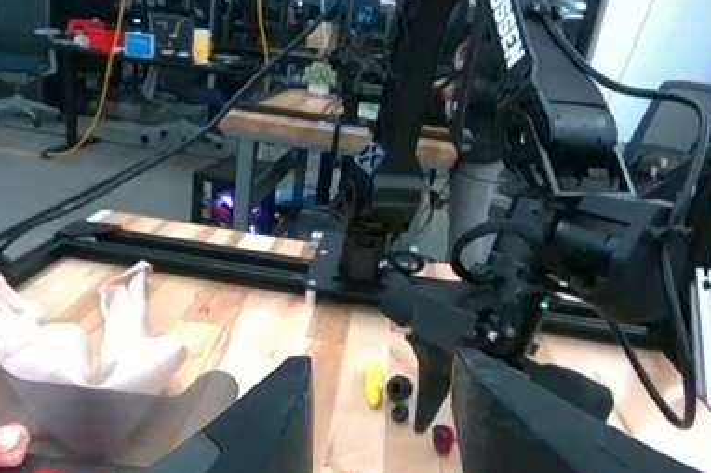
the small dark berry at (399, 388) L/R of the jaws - Right.
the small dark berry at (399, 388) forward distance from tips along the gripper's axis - 14.6 in.
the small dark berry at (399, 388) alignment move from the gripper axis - Right: 2.1 in / down: 8.7 in.
